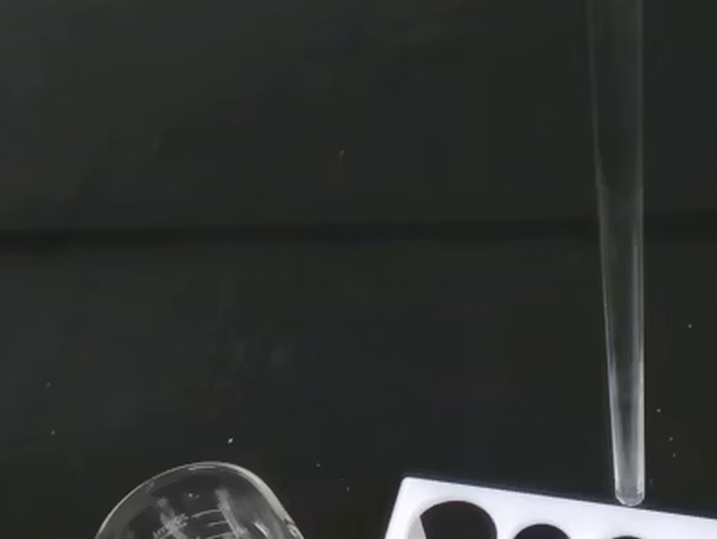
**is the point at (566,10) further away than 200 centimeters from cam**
No.

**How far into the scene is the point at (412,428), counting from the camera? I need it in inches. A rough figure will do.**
That's 20 inches.

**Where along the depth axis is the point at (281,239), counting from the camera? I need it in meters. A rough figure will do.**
It's about 0.63 meters away.

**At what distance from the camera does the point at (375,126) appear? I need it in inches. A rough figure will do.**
Depth: 27 inches.

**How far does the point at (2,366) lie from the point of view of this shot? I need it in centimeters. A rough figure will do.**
Its depth is about 60 centimeters.

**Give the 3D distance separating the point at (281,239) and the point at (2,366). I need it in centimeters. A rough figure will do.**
Roughly 16 centimeters in a straight line.

